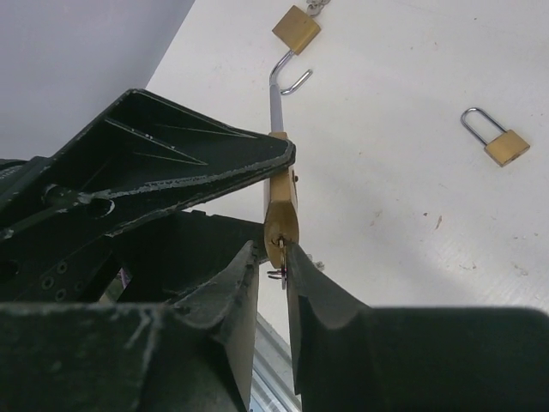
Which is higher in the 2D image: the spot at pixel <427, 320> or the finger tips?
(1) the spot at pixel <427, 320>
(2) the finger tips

2

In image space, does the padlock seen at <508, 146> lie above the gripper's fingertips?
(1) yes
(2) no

1

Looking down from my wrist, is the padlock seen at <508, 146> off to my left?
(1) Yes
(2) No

2

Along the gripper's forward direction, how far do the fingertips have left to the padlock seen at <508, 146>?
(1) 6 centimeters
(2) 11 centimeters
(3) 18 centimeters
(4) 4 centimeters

3

